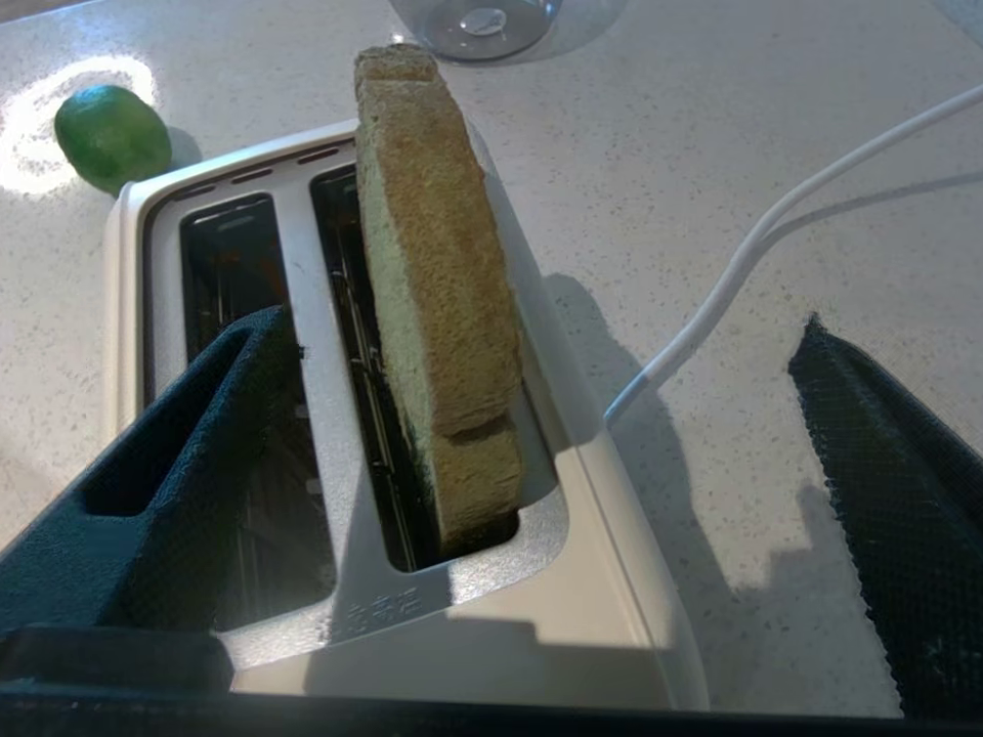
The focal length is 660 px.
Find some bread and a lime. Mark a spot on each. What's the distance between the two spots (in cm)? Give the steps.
Bread: pixel (444, 305), depth ≈ 10.4 cm
Lime: pixel (113, 136), depth ≈ 39.8 cm
Gap in the image plane ≈ 25.6 cm
Depth gap = 39.8 - 10.4 = 29.4 cm
Straight-line distance = √(gap in the image plane² + depth gap²) = √(25.6² + 29.4²) = 39.0 cm
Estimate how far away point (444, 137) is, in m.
0.110
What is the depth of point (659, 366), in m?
0.343
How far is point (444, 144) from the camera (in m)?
0.109
